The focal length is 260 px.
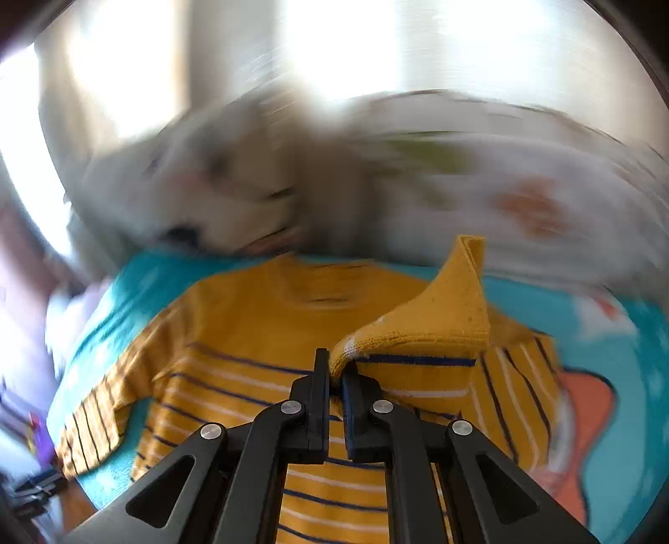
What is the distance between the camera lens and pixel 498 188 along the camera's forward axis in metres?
0.18

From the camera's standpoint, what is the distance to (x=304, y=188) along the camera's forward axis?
30.5 cm

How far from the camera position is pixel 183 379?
0.782ft

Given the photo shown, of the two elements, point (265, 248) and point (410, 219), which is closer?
point (410, 219)

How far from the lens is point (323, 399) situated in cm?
8.4

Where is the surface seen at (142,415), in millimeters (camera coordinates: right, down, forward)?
(-222, 150, 215)

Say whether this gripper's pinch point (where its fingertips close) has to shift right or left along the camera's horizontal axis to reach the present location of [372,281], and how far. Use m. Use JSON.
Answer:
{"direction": "right", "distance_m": 0.048}

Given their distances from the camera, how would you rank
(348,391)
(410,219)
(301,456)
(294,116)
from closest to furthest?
(301,456) < (348,391) < (294,116) < (410,219)

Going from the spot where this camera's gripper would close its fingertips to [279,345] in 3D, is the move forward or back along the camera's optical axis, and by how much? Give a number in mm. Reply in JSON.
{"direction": "forward", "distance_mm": 144}

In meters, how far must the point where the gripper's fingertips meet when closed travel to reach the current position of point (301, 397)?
0.04

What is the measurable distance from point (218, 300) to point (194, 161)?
7.21 inches

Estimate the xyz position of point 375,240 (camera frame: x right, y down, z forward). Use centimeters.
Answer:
(5.9, -6.2, 33.4)

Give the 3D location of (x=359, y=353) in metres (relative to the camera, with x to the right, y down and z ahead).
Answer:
(0.011, 0.026, 0.097)

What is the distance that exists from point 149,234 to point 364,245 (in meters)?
0.30

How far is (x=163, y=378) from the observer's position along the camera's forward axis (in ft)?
0.81

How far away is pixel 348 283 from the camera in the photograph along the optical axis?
1.003ft

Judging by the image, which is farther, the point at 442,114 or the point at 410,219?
the point at 410,219

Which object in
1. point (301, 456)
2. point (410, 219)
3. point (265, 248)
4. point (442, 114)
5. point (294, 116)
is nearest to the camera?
point (301, 456)

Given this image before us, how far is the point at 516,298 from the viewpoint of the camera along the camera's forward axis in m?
0.26

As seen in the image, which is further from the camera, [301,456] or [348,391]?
[348,391]

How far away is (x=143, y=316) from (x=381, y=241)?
1.296 feet

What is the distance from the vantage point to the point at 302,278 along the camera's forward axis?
32.4 centimetres

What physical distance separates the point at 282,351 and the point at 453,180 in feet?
0.80

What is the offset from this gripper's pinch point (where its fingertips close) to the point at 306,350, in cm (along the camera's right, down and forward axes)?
(-2.6, 2.9, 13.6)

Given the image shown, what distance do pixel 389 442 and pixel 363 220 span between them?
0.28 metres

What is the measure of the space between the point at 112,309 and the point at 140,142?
14.35 inches

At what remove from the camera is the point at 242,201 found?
235 mm
